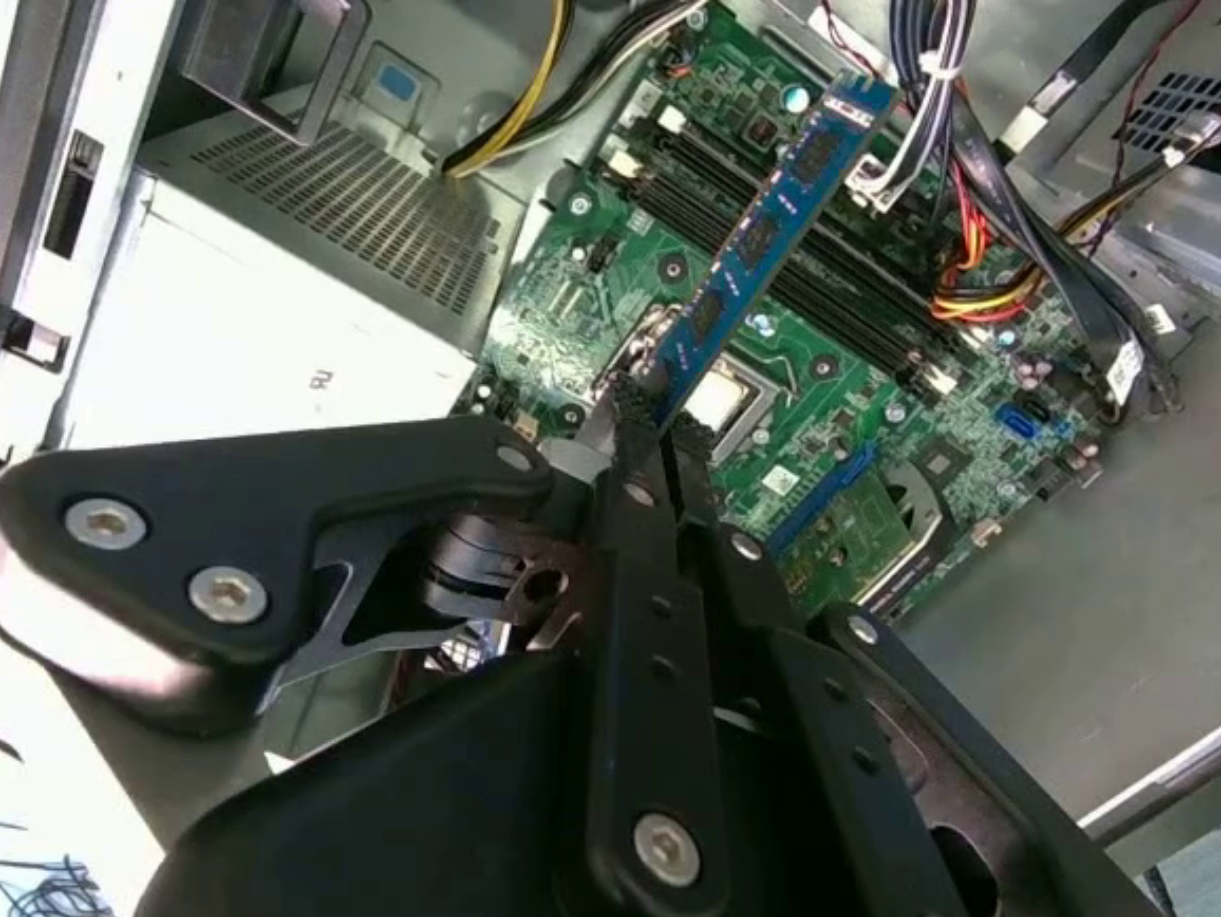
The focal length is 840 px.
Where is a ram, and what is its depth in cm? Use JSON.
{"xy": [780, 212], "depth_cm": 15.0}
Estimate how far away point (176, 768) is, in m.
0.068
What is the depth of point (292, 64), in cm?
29.5
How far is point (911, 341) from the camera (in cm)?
33.0
